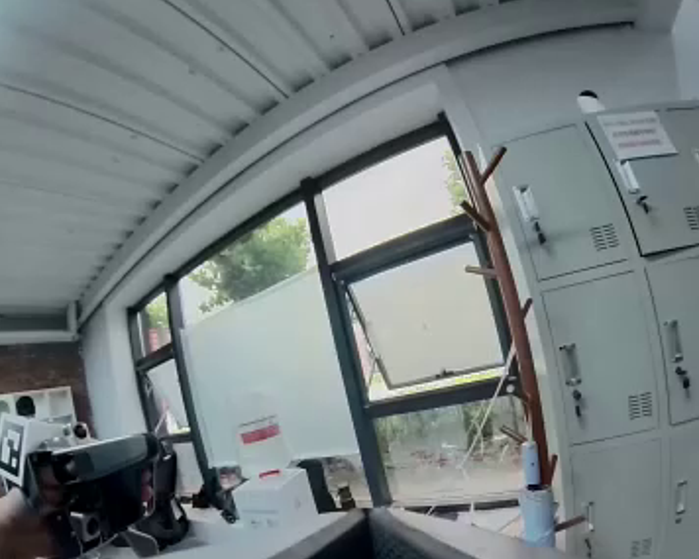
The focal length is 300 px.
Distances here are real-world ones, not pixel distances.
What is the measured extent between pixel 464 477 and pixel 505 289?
1404 millimetres

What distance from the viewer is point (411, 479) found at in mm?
1521

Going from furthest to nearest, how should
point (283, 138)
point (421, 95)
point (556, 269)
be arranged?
point (283, 138) > point (421, 95) > point (556, 269)

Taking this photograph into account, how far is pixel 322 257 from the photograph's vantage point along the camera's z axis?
6.324ft

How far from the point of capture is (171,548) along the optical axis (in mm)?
1452

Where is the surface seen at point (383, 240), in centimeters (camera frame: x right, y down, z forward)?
(21.6, -25.3, 192.5)

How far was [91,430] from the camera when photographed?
9.876 feet

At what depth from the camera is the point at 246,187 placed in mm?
2062

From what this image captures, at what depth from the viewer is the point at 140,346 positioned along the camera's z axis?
3.128 meters

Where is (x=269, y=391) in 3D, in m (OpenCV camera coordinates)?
(-0.435, 0.583, 1.477)

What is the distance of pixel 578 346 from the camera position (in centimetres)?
64.7

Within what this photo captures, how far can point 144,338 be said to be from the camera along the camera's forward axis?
10.278 ft

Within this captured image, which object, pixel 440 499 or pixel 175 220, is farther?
pixel 175 220

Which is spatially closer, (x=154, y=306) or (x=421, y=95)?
(x=421, y=95)

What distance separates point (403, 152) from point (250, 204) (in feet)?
3.802

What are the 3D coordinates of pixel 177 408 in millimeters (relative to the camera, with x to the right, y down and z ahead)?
(-1831, 1258, 2652)

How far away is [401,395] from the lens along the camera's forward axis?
1.626m

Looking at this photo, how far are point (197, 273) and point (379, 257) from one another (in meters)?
1.893

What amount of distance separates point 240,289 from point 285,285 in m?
0.518

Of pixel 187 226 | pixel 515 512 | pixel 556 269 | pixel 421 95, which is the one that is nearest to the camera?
pixel 556 269

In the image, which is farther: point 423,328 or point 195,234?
point 195,234

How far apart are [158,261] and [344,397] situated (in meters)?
2.149

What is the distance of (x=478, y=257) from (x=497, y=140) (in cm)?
84.8
